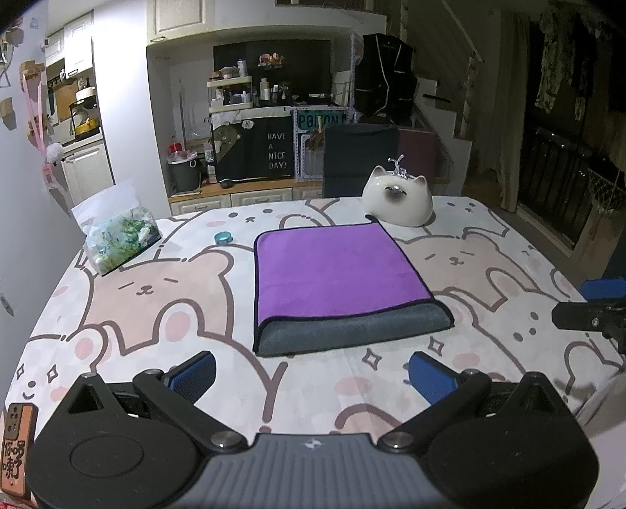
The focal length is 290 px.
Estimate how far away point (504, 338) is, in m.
0.402
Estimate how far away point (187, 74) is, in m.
1.789
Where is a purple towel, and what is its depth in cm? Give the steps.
Pixel: (327, 271)
Edge pixels: (256, 278), (410, 263)
Apparent span = √((410 - 256)² + (278 - 263)²) = 155 px
True span ≈ 29.1 cm
Depth = focal length × true span / apparent span = 290 × 29.1 / 155 = 54.4 cm
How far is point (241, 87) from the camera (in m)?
1.755
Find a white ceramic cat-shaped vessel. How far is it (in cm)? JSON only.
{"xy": [398, 198], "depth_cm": 63.0}
